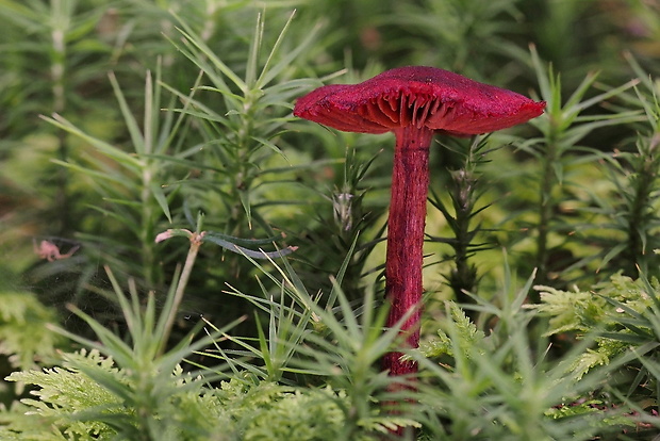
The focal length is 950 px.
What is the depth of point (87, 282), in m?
0.15
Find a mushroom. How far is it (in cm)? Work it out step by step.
Pixel: (413, 134)
Opposite edges: (390, 373), (422, 66)
Apparent size = √((422 − 390)² + (373 − 66)²) = 309 px
True size ≈ 4.4 cm
Depth = focal length × true size ÷ apparent size = 950 × 4.4 ÷ 309 = 13.5 cm
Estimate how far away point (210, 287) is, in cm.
15.6
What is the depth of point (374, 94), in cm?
12.5
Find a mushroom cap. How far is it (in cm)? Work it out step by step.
Pixel: (417, 104)
Opposite edges: (296, 102), (543, 104)
Apparent size = √((543 − 296)² + (104 − 102)²) = 247 px
True size ≈ 3.4 cm
Depth = focal length × true size ÷ apparent size = 950 × 3.4 ÷ 247 = 13.1 cm
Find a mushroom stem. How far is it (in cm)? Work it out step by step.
Pixel: (408, 239)
Opposite edges: (399, 373), (412, 126)
Apparent size = √((412 − 399)² + (373 − 126)²) = 247 px
True size ≈ 3.6 cm
Depth = focal length × true size ÷ apparent size = 950 × 3.6 ÷ 247 = 13.8 cm
